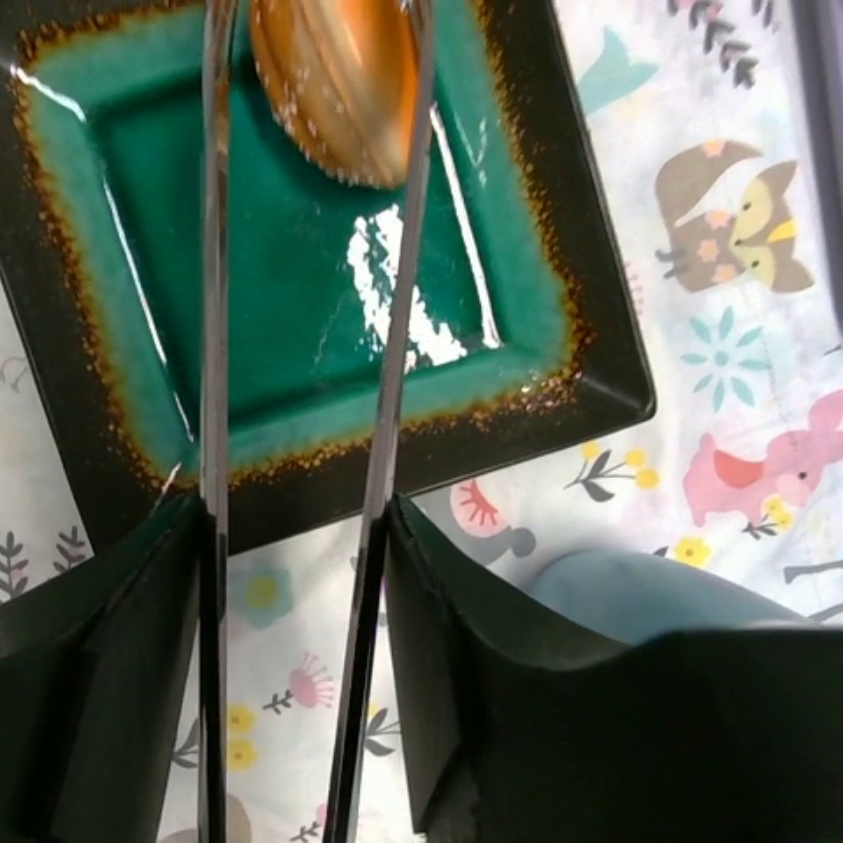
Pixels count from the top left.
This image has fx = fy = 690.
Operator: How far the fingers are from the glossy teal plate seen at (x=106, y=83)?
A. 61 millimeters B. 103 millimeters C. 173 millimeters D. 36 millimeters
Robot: C. 173 millimeters
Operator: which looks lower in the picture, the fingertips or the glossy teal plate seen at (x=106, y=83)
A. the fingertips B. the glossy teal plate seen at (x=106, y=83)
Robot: A. the fingertips
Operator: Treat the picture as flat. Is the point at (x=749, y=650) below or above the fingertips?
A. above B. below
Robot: B. below
